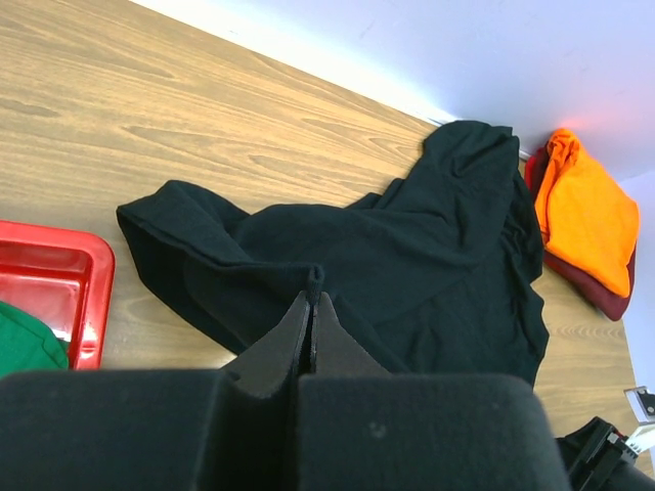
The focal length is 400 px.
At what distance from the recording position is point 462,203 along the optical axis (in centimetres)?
57.5

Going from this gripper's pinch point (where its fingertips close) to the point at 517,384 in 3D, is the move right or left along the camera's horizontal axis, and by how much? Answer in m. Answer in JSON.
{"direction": "right", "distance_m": 0.022}

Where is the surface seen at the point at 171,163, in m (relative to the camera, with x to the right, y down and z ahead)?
(-0.153, -0.084, 0.385)

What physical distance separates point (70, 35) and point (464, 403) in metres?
0.468

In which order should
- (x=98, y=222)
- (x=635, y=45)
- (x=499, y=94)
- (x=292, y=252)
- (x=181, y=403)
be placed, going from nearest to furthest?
(x=181, y=403) → (x=98, y=222) → (x=292, y=252) → (x=635, y=45) → (x=499, y=94)

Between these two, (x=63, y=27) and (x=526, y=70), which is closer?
(x=63, y=27)

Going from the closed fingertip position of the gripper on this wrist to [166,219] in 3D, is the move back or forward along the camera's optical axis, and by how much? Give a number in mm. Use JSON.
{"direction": "forward", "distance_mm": 132}

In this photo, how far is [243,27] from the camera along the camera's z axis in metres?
0.462

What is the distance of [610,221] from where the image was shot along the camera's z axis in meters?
0.660

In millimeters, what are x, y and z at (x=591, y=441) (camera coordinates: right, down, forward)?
(270, 198, 410)

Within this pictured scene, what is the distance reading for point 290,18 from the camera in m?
0.463

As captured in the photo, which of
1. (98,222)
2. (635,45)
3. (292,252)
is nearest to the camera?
(98,222)

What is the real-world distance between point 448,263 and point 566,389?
1.013ft

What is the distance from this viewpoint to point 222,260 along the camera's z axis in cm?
21.9

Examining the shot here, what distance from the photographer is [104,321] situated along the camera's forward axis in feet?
0.845

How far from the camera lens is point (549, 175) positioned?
63.5 centimetres

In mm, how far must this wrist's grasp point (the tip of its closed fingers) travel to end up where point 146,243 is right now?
216

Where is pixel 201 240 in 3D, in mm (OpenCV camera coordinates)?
(-82, -6, 255)

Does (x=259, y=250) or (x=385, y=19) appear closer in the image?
(x=259, y=250)

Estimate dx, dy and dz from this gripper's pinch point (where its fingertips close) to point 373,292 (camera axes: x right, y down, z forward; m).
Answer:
(0.055, 0.028, 0.302)

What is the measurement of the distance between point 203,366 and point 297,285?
237 mm

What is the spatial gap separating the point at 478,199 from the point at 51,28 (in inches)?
21.21

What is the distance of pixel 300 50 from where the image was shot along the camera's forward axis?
498 mm

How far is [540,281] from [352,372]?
664 mm

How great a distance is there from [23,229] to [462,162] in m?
0.537

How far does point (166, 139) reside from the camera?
0.388 meters
